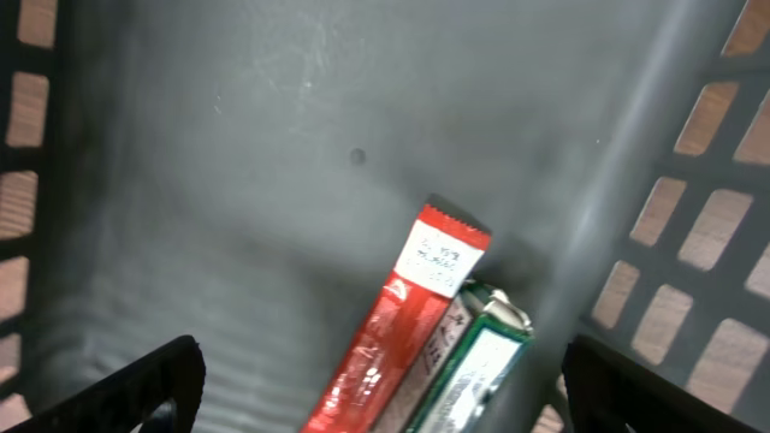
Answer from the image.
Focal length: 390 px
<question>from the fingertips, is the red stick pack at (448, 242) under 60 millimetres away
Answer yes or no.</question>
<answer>no</answer>
